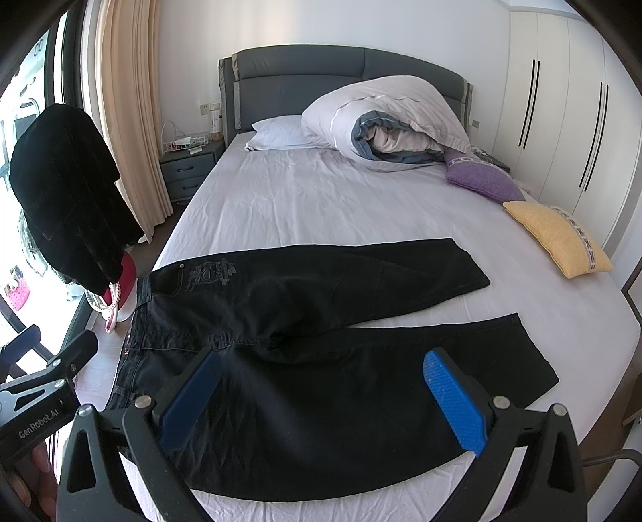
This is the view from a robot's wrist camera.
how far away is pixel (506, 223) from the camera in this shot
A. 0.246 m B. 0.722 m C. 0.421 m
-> B.
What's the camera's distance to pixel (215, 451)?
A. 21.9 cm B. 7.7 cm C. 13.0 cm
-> A.
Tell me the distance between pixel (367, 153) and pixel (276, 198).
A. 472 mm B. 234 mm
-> A.
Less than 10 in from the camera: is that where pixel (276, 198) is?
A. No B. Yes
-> A.
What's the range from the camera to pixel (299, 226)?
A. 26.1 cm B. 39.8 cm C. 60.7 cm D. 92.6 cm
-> C.
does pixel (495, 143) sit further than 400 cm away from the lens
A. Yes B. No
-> B.
